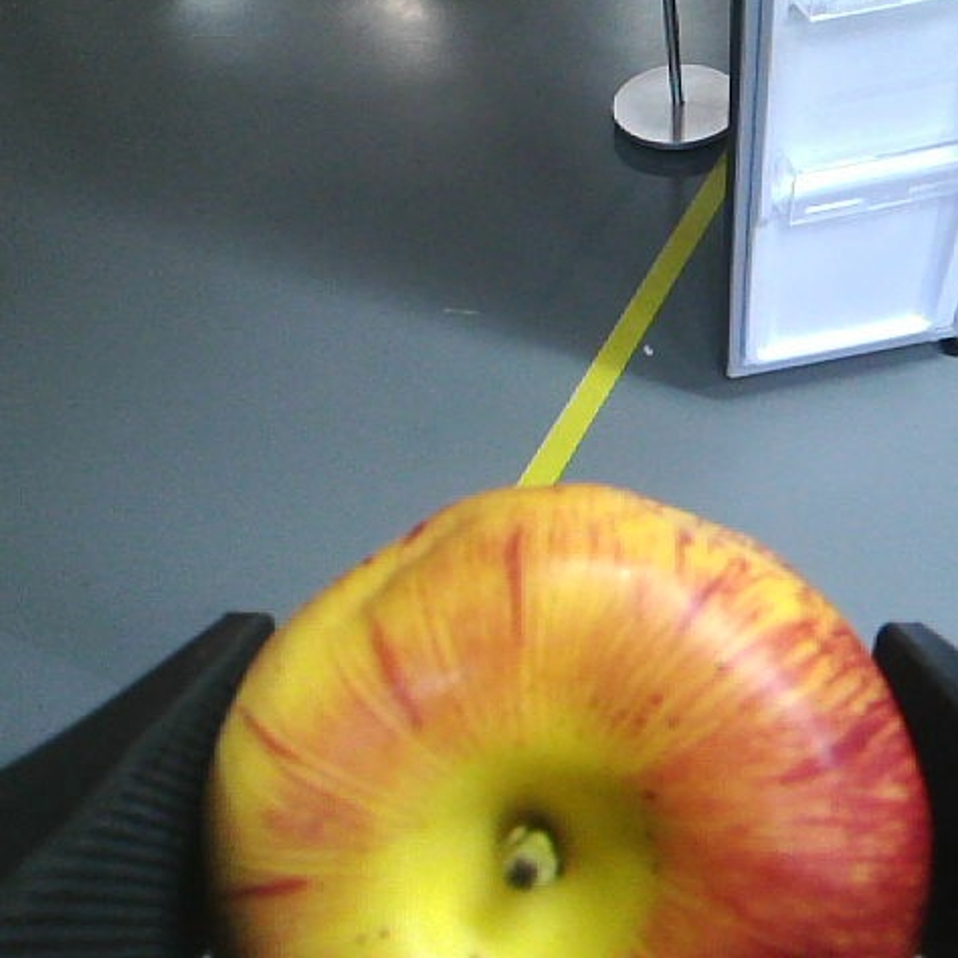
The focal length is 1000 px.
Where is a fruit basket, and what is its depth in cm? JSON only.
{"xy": [67, 855], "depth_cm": 7.2}
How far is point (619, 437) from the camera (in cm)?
158.0
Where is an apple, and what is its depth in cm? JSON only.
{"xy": [570, 726], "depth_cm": 9.0}
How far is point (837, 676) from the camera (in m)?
0.095
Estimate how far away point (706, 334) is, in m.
1.696
